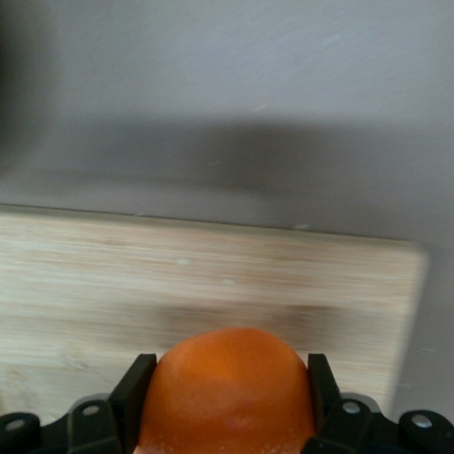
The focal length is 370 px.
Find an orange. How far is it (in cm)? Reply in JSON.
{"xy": [229, 392], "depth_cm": 11.9}
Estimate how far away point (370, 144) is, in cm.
17.0
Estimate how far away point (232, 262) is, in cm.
17.9
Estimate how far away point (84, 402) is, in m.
0.114
